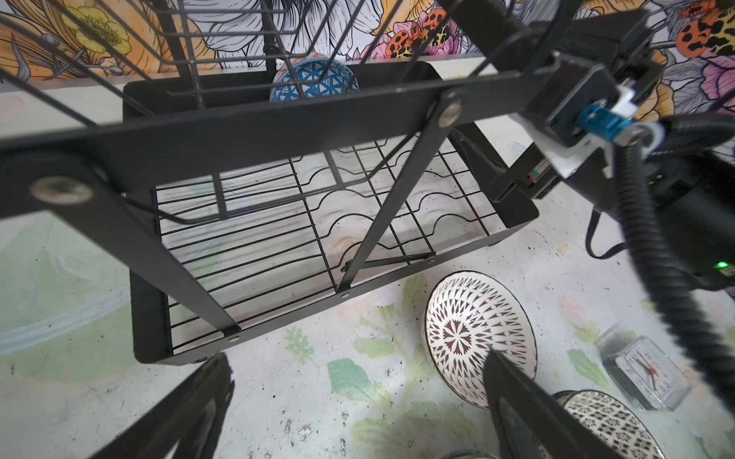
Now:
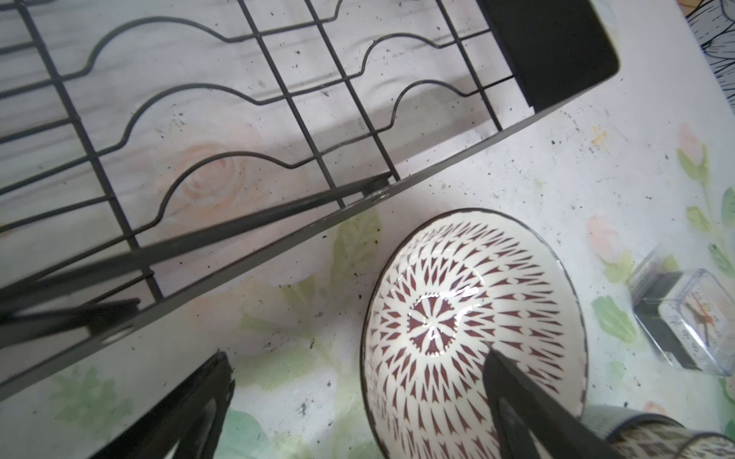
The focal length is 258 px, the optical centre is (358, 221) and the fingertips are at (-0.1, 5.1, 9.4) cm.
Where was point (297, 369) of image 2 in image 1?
[385, 351]
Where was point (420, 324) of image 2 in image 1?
[450, 335]
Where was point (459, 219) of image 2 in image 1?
[466, 275]
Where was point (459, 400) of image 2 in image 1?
[473, 378]
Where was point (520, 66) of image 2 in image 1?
[499, 208]
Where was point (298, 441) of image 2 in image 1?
[385, 390]
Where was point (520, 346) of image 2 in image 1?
[506, 351]
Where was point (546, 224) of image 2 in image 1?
[528, 296]
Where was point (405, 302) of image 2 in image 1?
[441, 321]
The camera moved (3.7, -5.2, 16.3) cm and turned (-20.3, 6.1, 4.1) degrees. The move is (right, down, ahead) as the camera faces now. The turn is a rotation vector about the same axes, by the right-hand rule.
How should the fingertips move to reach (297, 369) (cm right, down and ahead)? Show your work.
In image 1: (385, 351)
Lens distortion: small
Corrected for the turn = (385, 351) rotated by (20.3, -6.1, -4.1) degrees = (361, 249)
Parallax in y = 249 - 369 = -120 px
Pixels from centre = 249 - 221 = 28 px
Depth = (focal length · move down - pixels from centre · move ahead) / parallax = (258 · (-5.2) - 28 · 16.3) / (-120) = (-1341.6 - 456.4) / (-120) = -1798 / (-120) = 15.0 cm
Right of the camera ≈ -3.5 cm
Down from the camera ≈ 8.1 cm
From the fingertips = (right, down, depth) - fingertips = (-3.5, 8.1, 15.0) - (-0.1, 5.1, 9.4) = (-3.4, 3.0, 5.6) cm
Would closing now pinch that exact spot? no
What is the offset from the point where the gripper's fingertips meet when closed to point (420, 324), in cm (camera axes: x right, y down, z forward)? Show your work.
In image 1: (450, 335)
Lens distortion: small
Corrected for the turn = (450, 335) rotated by (20.3, -6.1, -4.1) degrees = (418, 230)
Parallax in y = 230 - 324 = -94 px
Pixels from centre = 230 - 221 = 9 px
Depth = (focal length · move down - pixels from centre · move ahead) / parallax = (258 · (-5.2) - 9 · 16.3) / (-94) = (-1341.6 - 146.7) / (-94) = -1488.3 / (-94) = 15.8 cm
Right of the camera ≈ 3.8 cm
Down from the camera ≈ 5.9 cm
From the fingertips = (right, down, depth) - fingertips = (3.8, 5.9, 15.8) - (-0.1, 5.1, 9.4) = (3.9, 0.8, 6.4) cm
Would closing now pinch that exact spot? no
